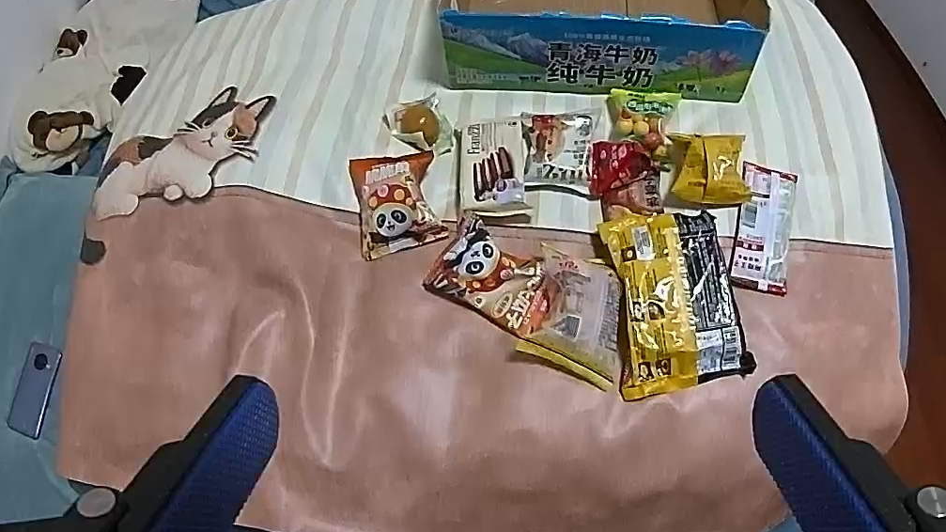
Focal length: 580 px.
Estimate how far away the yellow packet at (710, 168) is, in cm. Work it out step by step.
Real size ~ 6.9 cm
Edge pixels: (710, 134), (710, 204)
Size in pixels = 204 - 134 = 70 px
Depth = focal length * real size / size in pixels = 580 * 6.9 / 70 = 57.2 cm
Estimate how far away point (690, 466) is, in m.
0.452
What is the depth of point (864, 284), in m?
0.512
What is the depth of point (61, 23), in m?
1.044
